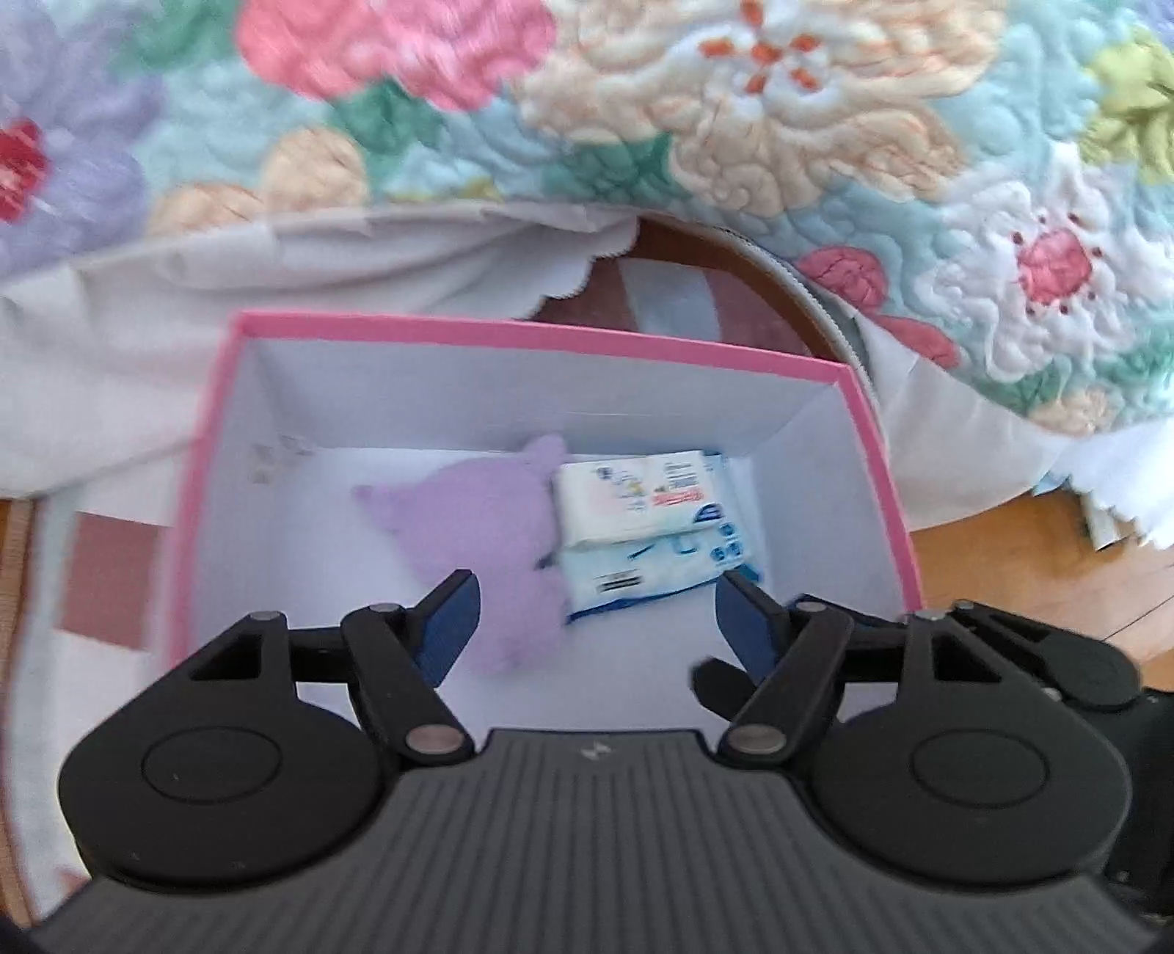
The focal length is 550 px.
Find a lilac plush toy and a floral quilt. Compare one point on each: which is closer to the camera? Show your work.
Lilac plush toy: at (483, 514), depth ≈ 24.1 cm
Floral quilt: at (963, 166), depth ≈ 14.4 cm
Depths: 14.4 < 24.1
Answer: floral quilt
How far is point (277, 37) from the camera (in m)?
0.140
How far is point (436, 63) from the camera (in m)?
0.160
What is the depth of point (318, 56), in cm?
15.3
